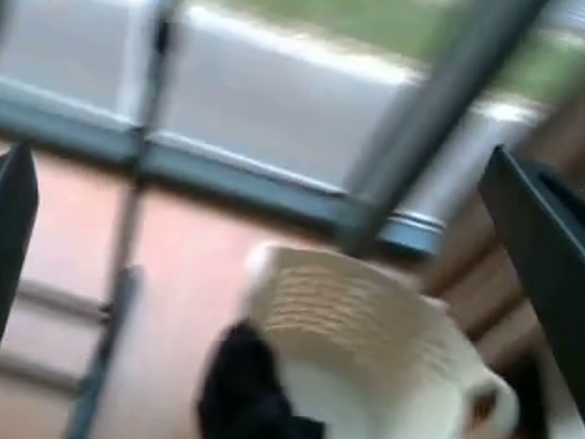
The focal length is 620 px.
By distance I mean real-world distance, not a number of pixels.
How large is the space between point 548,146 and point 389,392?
56.9 cm

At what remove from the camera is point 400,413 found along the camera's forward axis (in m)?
1.229

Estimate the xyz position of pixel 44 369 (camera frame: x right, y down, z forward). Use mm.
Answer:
(-475, 288, 1132)

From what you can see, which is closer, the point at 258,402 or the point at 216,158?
the point at 258,402

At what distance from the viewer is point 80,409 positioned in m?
1.117

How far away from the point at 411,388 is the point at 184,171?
0.714 meters

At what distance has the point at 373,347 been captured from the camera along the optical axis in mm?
1306

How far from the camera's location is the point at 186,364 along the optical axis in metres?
1.255

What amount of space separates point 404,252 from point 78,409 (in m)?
0.822

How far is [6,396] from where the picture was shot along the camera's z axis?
108.1 cm

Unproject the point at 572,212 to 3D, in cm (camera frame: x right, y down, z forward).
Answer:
(7.1, -0.2, 16.6)

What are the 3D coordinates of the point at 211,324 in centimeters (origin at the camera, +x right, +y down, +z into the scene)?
(-17.9, 22.6, 132.6)

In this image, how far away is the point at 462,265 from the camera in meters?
1.404

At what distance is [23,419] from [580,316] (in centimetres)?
113.0

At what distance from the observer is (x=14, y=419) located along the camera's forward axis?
42.00 inches

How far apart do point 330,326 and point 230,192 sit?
417 millimetres

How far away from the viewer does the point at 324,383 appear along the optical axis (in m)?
1.316

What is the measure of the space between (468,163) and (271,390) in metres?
0.760

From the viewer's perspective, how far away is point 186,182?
1487 mm

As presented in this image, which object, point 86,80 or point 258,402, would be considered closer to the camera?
point 258,402
